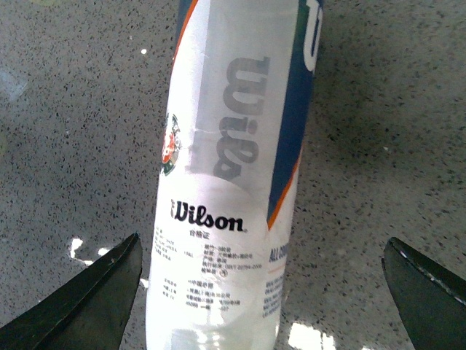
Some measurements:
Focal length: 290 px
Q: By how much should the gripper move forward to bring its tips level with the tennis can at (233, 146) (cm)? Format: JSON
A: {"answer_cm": 3.6}
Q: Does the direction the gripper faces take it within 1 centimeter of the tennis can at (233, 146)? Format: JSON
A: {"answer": false}
